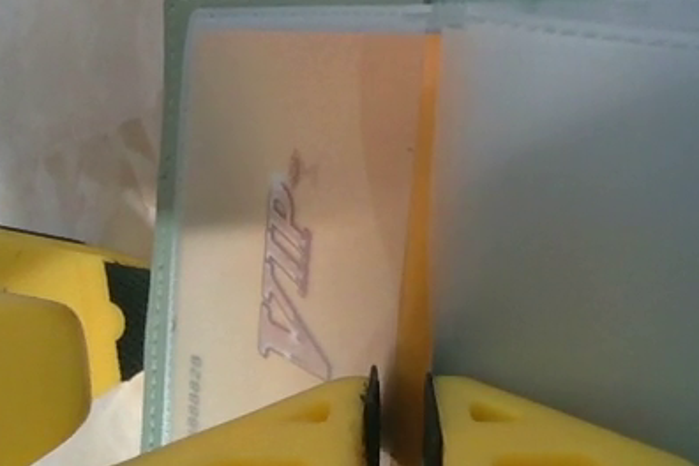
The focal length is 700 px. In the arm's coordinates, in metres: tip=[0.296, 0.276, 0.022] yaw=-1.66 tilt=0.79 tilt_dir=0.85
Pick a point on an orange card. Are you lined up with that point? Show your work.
Orange card: at (295, 159)
Going straight down, the gripper lands at: (415, 404)
Gap right in the picture ≈ -0.024 m
Gap up in the picture ≈ 0.033 m
Picture right, in the arm's axes = (cos(yaw), sin(yaw)) = (cos(-1.66), sin(-1.66)) = (-0.089, -0.996)
Picture up, in the arm's axes = (-sin(yaw), cos(yaw)) = (0.996, -0.089)
Move = gap right · picture right + gap up · picture up = -0.024 · (-0.089, -0.996) + 0.033 · (0.996, -0.089) = (0.035, 0.021) m
New position = tip + move = (0.296, 0.276) + (0.035, 0.021) = (0.331, 0.297) m
Distance to move = √(0.035² + 0.021²) = 0.041 m
Lined up (within 0.02 m)? 0.041 ≥ 0.02, so no
